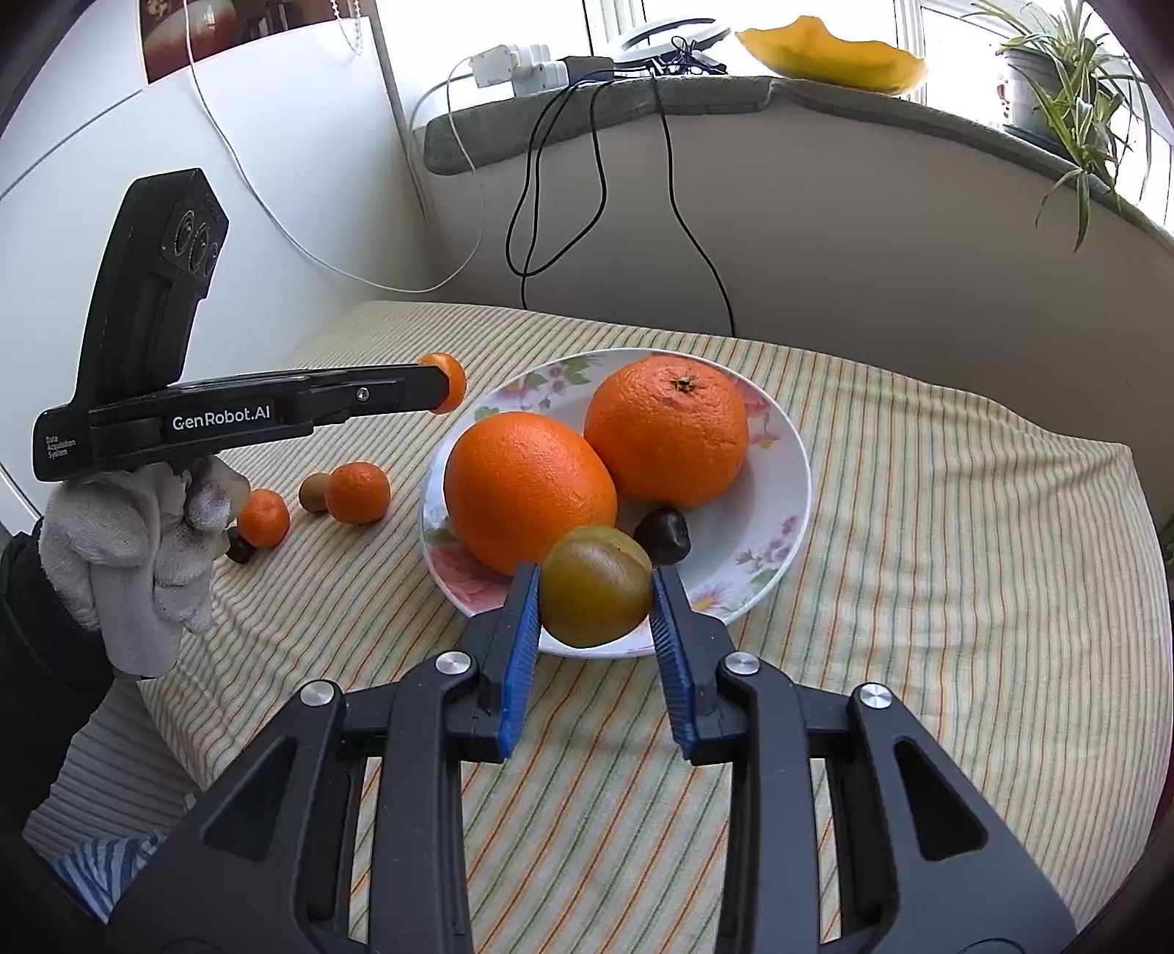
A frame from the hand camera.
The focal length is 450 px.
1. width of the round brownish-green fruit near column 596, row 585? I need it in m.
The true width of the round brownish-green fruit near column 596, row 585 is 0.028 metres.
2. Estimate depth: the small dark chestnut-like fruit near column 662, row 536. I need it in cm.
The distance from the camera to the small dark chestnut-like fruit near column 662, row 536 is 17.8 centimetres.
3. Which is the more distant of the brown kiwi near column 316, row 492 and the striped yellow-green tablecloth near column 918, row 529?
Comparing the striped yellow-green tablecloth near column 918, row 529 and the brown kiwi near column 316, row 492, the more distant object is the brown kiwi.
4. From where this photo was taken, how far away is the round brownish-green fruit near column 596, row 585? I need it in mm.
The camera is separated from the round brownish-green fruit near column 596, row 585 by 104 millimetres.
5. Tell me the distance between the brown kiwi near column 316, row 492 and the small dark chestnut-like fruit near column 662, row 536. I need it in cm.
The 3D distance between the brown kiwi near column 316, row 492 and the small dark chestnut-like fruit near column 662, row 536 comes to 20.8 centimetres.
